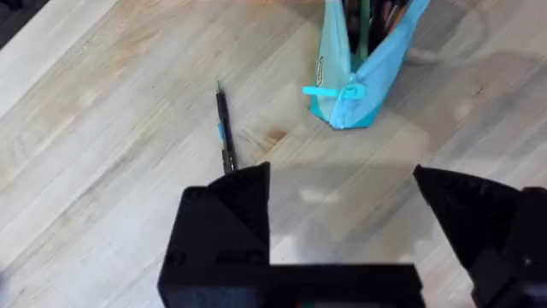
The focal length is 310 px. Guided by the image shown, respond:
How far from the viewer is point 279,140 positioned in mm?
393

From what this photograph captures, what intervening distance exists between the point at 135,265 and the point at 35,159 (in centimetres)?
21.5

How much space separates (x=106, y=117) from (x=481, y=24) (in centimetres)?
49.7

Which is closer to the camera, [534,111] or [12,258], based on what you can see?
[534,111]

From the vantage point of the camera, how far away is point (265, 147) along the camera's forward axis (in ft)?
1.295

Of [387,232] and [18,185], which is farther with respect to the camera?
[18,185]

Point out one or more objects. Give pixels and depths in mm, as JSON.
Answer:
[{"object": "bag", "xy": [363, 81], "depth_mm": 307}, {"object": "pen", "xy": [224, 133], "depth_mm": 399}]

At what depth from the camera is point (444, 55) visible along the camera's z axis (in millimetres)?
376

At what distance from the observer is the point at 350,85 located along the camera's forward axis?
0.294 meters

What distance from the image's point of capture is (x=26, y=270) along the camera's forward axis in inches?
16.68

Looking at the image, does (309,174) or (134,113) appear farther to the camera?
(134,113)

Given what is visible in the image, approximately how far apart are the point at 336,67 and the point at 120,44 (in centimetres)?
32.1

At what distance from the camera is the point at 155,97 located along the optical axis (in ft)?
1.399

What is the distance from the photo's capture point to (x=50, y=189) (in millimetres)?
433

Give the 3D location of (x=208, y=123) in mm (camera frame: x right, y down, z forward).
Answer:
(-83, -44, 410)

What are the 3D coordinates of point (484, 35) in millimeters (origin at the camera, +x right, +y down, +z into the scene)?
(254, -145, 371)

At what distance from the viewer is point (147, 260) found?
0.400 m

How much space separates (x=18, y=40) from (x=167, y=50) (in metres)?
0.243
